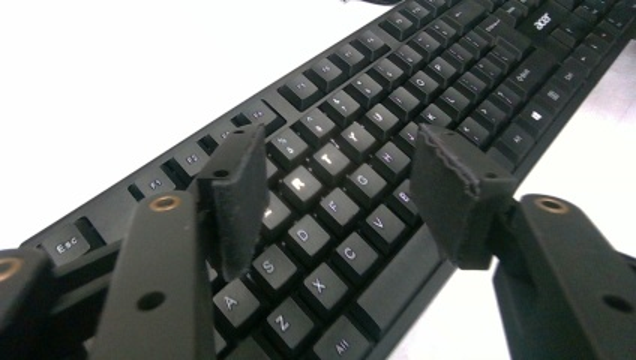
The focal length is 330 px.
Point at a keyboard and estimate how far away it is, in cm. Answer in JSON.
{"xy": [482, 68], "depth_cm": 19.3}
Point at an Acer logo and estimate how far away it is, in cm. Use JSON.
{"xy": [543, 20], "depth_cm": 23.2}
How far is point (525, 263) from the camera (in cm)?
6.7
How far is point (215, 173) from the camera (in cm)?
8.2
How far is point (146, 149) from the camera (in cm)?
16.6
